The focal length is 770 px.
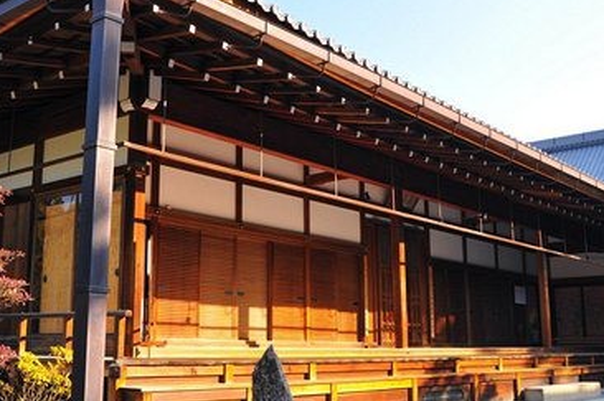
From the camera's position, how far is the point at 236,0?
274 inches

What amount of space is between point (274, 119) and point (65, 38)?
3487mm

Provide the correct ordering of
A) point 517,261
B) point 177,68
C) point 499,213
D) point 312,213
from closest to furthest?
point 177,68 < point 312,213 < point 499,213 < point 517,261

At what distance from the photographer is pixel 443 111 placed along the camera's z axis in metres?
9.32

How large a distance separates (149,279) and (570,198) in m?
8.95

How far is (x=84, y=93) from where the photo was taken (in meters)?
8.59

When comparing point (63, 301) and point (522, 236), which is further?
point (522, 236)

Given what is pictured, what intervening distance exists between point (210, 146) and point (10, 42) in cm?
305

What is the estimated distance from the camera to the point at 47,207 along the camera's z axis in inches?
366

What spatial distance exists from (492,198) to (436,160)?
2.97m

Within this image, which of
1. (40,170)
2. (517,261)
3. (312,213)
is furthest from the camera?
(517,261)

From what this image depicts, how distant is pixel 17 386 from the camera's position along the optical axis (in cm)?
674

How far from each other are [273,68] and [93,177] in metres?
2.95

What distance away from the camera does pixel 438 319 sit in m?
14.4

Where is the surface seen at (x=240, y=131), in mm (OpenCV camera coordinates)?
(-738, -827, 9183)

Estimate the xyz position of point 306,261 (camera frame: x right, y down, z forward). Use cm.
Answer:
(5, 83, 1067)

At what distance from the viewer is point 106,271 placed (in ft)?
16.1

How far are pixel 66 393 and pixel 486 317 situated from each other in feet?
36.1

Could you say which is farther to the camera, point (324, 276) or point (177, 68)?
point (324, 276)

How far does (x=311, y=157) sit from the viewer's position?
10162 mm

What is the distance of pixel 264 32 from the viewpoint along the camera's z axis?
6567mm

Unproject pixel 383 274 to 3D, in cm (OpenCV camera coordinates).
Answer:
(128, 117, 1247)

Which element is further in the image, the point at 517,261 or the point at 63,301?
the point at 517,261
